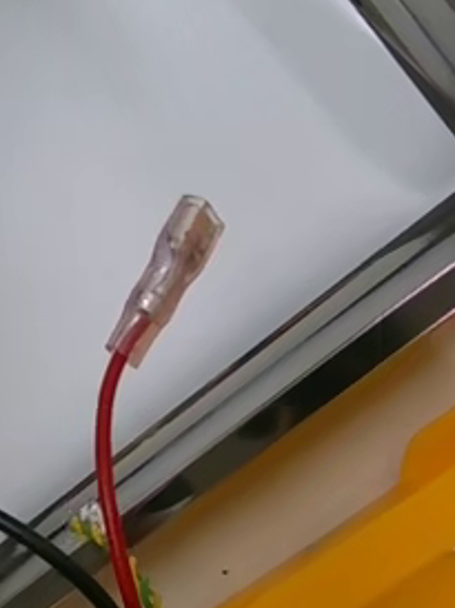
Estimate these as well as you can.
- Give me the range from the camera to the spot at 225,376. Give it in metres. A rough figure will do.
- Roughly 0.27 metres.
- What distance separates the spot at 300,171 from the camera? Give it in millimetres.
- I'd say 261 millimetres.
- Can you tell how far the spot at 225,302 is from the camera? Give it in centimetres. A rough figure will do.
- About 27 centimetres.
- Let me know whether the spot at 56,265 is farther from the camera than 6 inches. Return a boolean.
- True
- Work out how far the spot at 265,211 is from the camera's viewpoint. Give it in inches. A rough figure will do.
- Depth: 10 inches.
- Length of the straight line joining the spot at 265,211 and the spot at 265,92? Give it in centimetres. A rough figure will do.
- approx 3 centimetres
